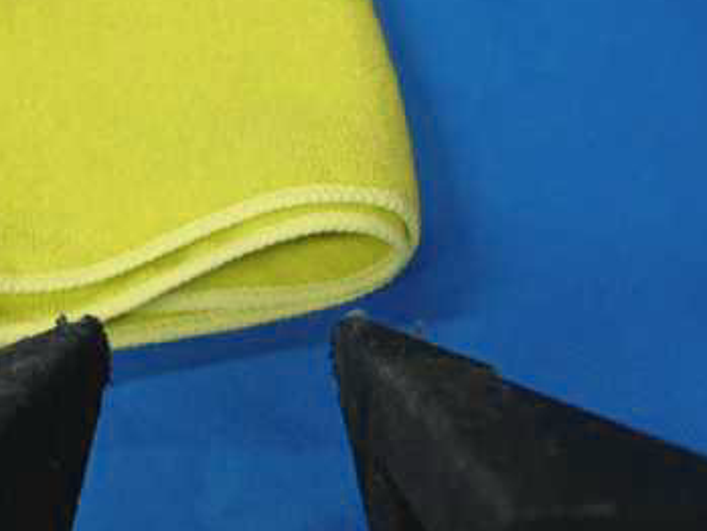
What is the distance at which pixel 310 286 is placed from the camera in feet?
1.096

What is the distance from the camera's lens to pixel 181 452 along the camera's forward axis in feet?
1.051

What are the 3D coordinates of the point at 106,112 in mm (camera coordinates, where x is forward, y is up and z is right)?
(362, 43, -68)

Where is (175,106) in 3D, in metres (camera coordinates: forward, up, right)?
(0.362, 0.044, -0.049)

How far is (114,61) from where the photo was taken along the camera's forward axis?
375 millimetres

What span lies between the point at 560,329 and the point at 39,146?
0.481 ft

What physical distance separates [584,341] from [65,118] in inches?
5.98

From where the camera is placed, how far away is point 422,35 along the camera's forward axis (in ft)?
1.319

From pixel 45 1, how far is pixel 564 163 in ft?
0.527

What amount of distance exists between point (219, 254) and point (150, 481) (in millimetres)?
58

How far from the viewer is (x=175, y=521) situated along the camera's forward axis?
30.9cm

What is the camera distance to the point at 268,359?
33.7 cm

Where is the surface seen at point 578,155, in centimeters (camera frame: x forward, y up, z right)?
(37.1, 3.0, 6.2)

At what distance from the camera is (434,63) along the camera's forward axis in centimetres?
39.5

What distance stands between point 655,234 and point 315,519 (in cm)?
12.0

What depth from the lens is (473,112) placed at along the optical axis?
382mm

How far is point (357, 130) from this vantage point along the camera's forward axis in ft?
1.130

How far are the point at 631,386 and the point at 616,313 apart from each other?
0.022 m
